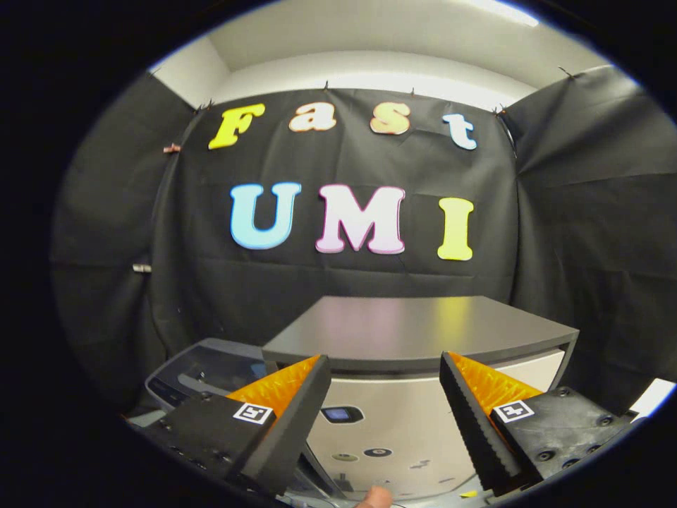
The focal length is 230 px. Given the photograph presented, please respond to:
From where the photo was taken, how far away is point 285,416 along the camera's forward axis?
0.239 feet

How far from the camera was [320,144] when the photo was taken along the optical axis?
0.97 m

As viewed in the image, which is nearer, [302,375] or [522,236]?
[302,375]

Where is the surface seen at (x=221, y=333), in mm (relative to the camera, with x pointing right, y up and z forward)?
(-580, -409, 938)

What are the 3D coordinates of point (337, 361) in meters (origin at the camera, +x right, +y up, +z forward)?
(-0.006, -0.121, 0.207)

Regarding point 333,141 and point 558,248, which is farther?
point 333,141

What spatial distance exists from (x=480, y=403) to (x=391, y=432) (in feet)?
0.76

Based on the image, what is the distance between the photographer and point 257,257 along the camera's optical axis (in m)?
0.95

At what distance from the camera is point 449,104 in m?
0.93

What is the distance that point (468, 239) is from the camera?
0.89 meters

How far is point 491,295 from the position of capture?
2.819 ft

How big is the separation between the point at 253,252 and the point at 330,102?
951 millimetres

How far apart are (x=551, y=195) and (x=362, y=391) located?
1.07 meters

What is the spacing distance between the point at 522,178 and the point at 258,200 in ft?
4.11

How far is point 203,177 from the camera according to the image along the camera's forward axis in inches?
38.91

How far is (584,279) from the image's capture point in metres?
0.48

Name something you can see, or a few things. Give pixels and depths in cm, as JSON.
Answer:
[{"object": "washing machine", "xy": [418, 416], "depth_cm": 19.8}]

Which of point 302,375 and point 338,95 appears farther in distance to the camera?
point 338,95
